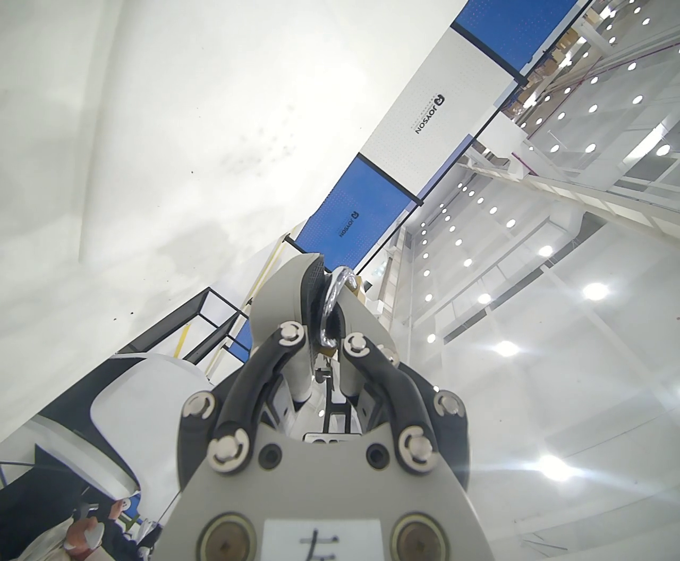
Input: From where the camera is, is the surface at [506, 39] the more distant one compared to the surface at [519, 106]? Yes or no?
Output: No.
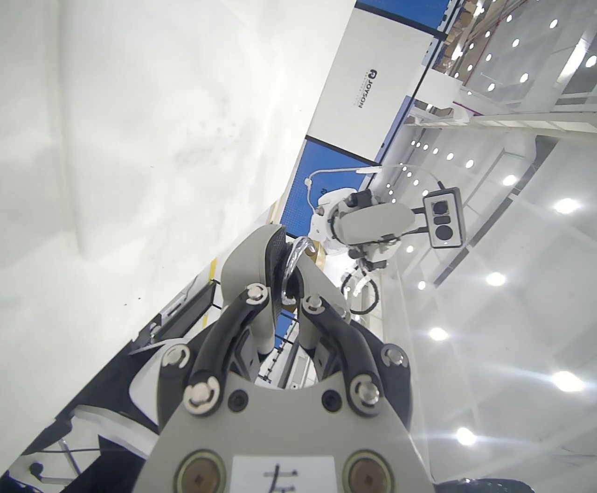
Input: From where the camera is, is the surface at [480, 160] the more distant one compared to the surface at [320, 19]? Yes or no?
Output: Yes.
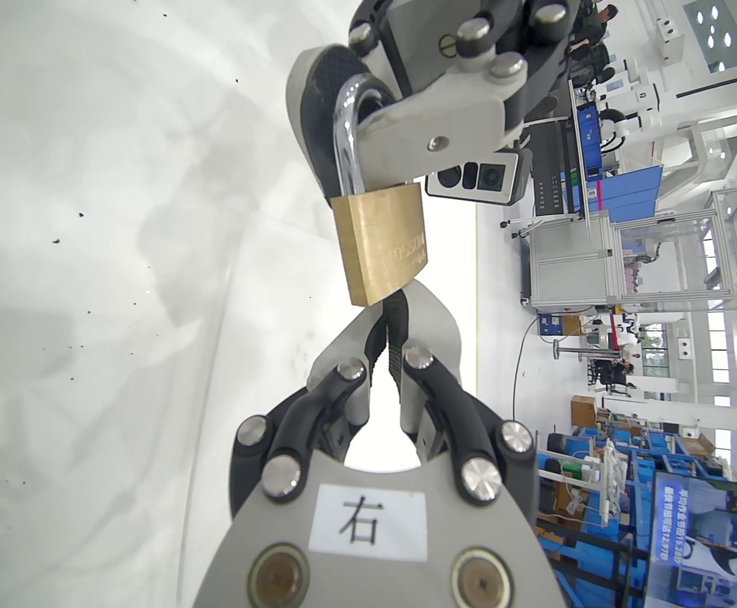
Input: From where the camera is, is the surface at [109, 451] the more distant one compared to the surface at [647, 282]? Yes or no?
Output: No.
